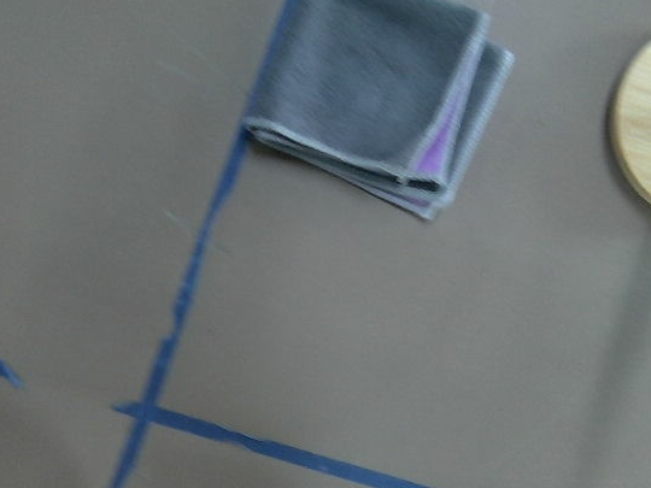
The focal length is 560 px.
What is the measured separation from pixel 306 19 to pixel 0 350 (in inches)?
10.63

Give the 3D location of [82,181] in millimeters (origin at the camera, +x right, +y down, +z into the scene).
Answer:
(-146, -38, 334)

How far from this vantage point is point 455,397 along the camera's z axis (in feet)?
1.128

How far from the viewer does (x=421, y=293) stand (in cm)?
34.5

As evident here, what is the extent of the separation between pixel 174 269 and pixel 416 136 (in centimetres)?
16.7

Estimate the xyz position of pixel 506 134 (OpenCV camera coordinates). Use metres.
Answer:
(0.114, -0.069, 0.352)

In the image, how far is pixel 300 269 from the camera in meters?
0.341

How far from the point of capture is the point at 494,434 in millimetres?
344

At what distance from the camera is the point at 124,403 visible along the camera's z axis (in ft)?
1.086

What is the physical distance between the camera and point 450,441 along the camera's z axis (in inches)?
13.49

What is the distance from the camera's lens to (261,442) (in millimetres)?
335

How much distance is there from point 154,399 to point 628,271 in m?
0.305

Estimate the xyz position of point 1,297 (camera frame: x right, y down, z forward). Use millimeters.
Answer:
(-192, 32, 329)

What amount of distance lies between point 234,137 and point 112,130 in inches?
2.87

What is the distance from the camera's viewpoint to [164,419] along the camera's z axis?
332 mm

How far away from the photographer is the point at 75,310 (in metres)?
0.331

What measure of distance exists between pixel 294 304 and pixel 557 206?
176mm

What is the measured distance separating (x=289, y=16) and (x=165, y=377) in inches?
9.15
